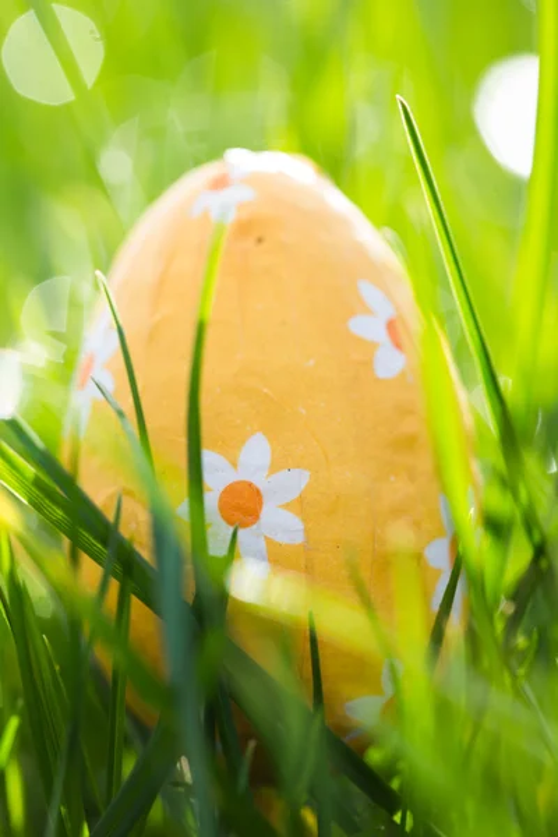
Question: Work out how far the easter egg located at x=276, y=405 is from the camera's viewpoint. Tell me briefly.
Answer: About 6.1 inches from the camera.

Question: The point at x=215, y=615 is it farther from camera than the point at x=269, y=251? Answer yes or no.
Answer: no

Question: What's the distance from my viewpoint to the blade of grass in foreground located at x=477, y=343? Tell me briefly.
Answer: Estimated at 5.6 inches.

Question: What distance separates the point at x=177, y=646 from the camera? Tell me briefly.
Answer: Somewhere near 4.8 inches.

